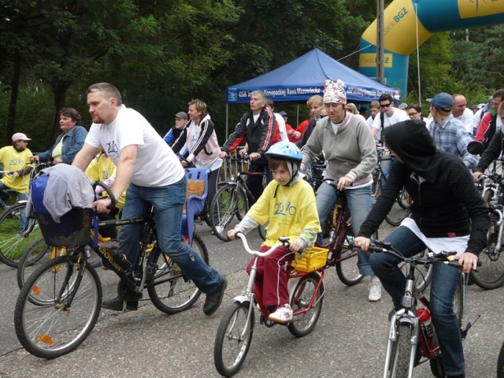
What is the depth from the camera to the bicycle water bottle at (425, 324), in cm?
334.0
